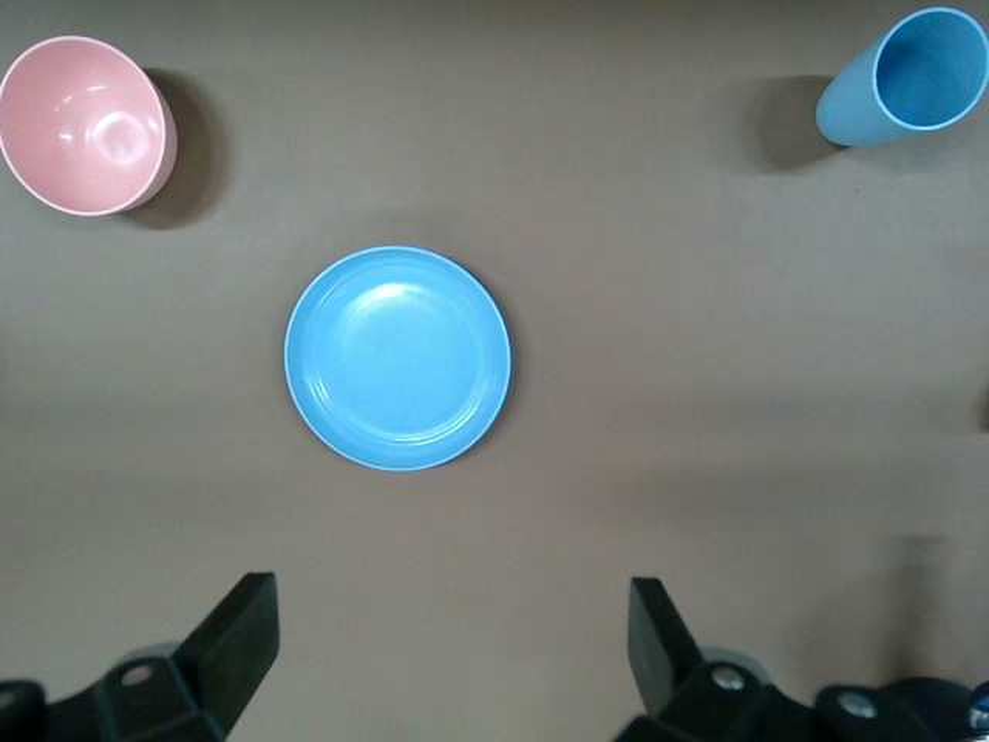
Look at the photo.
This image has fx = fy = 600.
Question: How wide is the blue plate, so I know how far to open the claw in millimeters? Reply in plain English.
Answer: For the blue plate, the width is 200 millimeters.

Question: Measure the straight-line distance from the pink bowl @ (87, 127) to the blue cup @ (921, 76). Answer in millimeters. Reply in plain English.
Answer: Measured in 3D, the distance from the pink bowl @ (87, 127) to the blue cup @ (921, 76) is 679 millimeters.

